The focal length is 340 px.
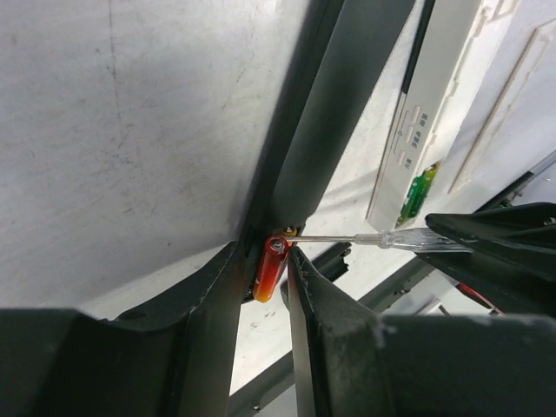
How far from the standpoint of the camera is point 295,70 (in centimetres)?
11.4

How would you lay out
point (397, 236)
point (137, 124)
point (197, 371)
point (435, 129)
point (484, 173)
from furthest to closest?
point (484, 173) > point (397, 236) > point (435, 129) > point (137, 124) > point (197, 371)

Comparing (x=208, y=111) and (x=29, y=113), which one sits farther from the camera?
(x=208, y=111)

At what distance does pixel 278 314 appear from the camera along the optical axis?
254 millimetres

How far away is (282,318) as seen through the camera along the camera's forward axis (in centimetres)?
26.4

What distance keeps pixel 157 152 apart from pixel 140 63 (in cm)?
2.7

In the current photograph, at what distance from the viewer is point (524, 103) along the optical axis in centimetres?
28.9

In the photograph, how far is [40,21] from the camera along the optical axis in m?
0.067

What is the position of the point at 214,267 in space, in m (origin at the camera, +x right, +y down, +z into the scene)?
(-0.020, 0.018, 0.111)

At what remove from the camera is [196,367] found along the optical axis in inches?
2.75

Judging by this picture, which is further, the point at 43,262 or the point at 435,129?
the point at 435,129

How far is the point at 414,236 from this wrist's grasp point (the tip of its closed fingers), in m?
0.089

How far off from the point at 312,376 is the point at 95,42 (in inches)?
3.23

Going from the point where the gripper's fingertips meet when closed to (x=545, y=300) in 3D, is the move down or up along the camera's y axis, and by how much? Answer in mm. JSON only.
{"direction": "down", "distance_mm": 27}

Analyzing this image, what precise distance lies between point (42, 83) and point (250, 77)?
0.181 ft

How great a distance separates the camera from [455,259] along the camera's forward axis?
0.192 metres

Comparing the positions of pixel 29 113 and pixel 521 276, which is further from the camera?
pixel 521 276

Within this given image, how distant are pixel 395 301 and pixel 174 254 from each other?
435 mm

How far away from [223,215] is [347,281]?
19.4cm

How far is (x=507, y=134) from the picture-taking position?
0.316 metres

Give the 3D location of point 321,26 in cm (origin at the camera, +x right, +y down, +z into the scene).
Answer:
(1.3, -5.4, 9.9)

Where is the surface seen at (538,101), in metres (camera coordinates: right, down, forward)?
(0.239, -0.102, 0.309)

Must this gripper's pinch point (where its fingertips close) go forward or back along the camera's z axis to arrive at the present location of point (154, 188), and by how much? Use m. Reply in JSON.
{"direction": "back", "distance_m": 0.039}

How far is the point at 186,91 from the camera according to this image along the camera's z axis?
0.095 metres

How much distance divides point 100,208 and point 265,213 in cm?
6.0

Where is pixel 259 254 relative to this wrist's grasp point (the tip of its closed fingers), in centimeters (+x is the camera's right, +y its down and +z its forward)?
(-0.3, 0.2, 0.6)

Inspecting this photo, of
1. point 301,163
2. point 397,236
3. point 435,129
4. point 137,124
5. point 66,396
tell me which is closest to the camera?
point 66,396
